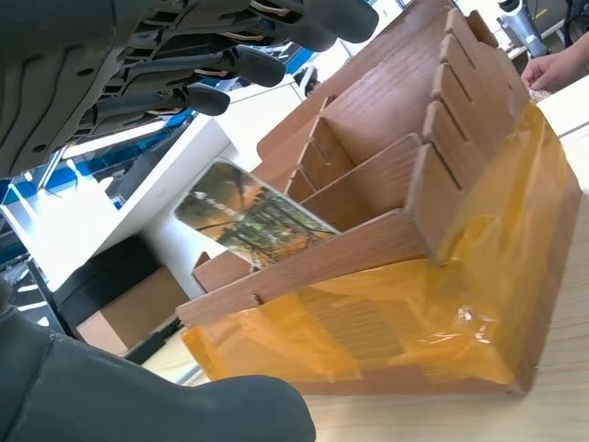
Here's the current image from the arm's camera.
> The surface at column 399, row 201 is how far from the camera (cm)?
~14.6 cm
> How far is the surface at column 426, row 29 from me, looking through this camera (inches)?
~8.1 in
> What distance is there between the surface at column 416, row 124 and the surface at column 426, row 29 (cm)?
~4.8 cm
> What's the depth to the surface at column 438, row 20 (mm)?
~201 mm
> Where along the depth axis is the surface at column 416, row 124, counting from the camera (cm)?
~22.5 cm
